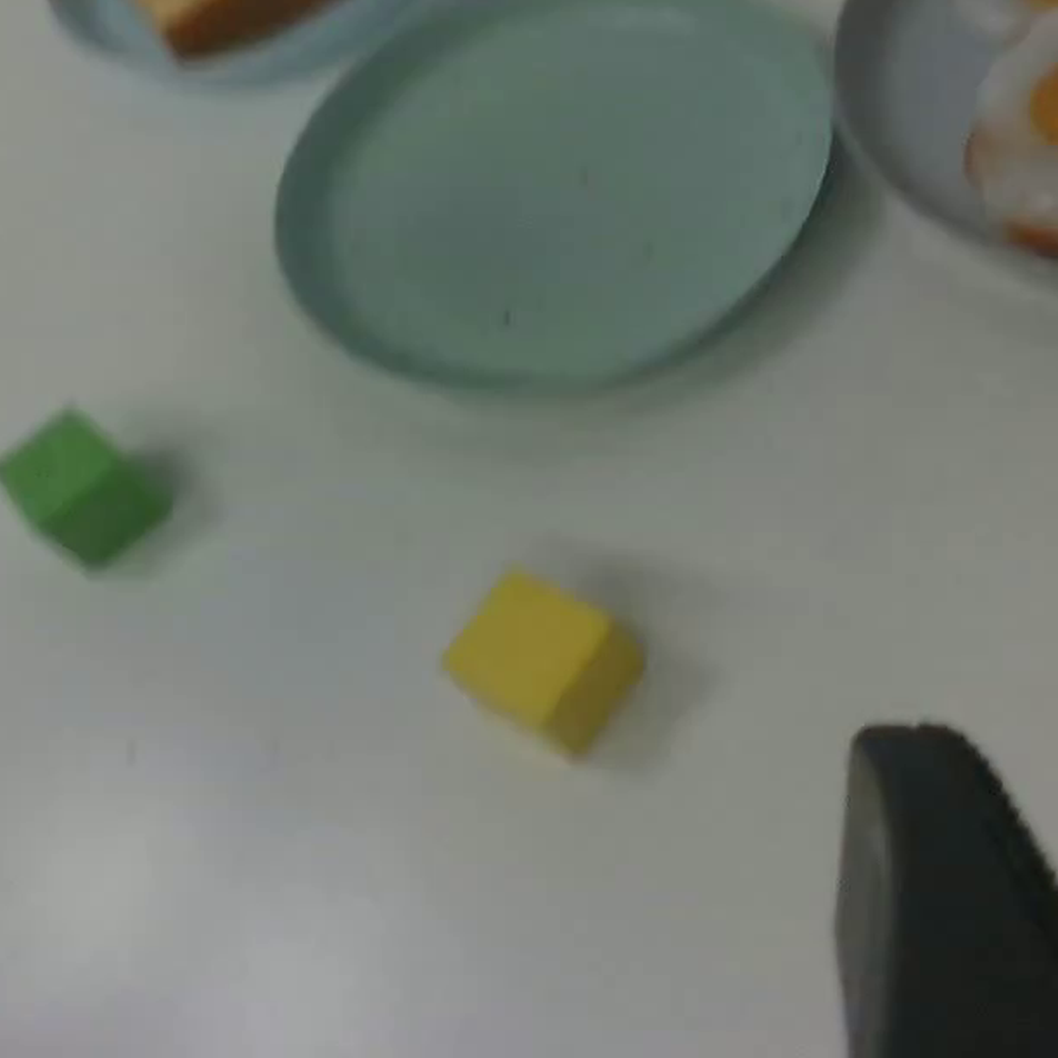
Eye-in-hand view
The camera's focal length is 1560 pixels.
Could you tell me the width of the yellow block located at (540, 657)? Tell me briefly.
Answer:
Looks like 4.4 cm.
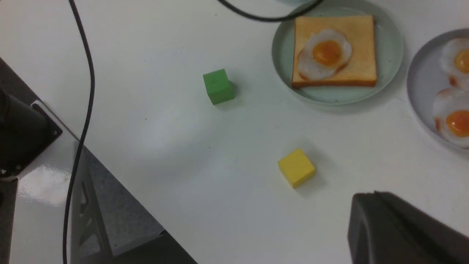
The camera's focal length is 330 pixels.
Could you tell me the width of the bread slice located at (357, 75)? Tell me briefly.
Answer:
Looks like 11.3 cm.
